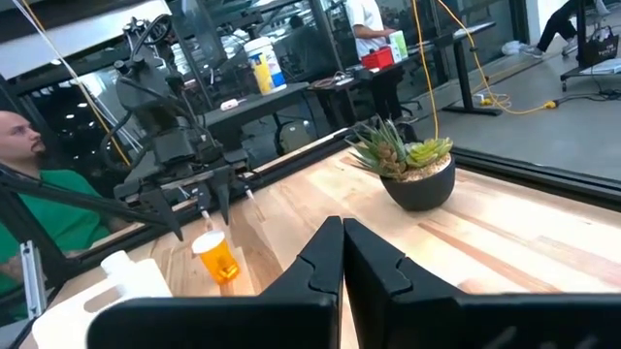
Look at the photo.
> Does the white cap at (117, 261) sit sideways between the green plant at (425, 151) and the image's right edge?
no
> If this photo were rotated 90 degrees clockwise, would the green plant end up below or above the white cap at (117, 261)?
below
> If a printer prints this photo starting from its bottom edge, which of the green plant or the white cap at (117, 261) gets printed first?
the white cap
